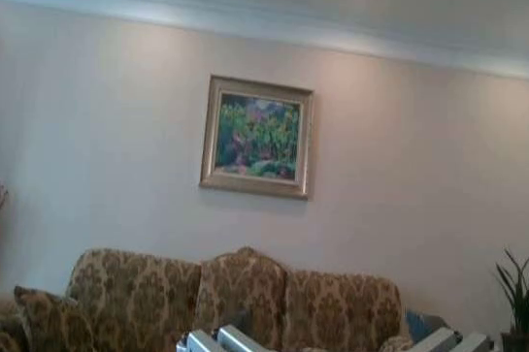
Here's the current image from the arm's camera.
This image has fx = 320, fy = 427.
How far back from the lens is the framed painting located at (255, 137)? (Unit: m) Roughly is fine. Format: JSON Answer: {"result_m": 2.4}
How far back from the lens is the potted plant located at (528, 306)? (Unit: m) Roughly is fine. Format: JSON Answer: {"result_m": 2.1}
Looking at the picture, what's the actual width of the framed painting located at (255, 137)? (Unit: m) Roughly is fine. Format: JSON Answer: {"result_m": 0.8}
